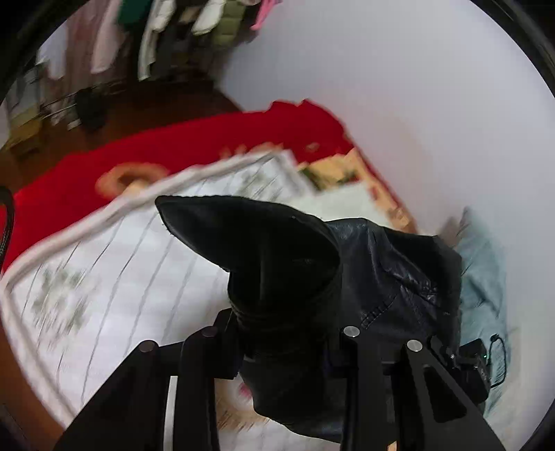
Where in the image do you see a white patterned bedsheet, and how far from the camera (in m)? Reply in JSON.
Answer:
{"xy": [121, 264], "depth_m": 0.307}

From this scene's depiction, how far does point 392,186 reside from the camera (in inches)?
39.25

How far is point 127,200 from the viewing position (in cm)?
35.5

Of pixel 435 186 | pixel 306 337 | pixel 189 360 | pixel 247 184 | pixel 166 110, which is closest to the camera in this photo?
pixel 189 360

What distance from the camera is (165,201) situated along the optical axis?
71mm

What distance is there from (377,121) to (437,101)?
1.172 feet

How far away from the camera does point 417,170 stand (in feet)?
2.86

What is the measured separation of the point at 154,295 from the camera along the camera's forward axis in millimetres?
319

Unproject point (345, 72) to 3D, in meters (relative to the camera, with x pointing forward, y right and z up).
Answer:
(0.830, 0.351, 0.839)

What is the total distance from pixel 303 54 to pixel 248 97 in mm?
513

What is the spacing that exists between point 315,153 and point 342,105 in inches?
16.99

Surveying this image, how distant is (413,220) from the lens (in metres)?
1.01

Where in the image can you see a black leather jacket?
[375,264]

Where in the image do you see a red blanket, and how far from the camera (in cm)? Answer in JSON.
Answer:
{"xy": [194, 139], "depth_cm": 51.8}

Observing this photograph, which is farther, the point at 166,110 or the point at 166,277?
the point at 166,110

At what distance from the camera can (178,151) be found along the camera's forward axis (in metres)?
0.47

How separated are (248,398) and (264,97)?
58.28 inches

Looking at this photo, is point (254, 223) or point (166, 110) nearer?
point (254, 223)

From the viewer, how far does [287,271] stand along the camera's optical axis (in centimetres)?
8.2

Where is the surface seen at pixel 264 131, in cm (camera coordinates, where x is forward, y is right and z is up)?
(69.9, -4.8, 36.4)
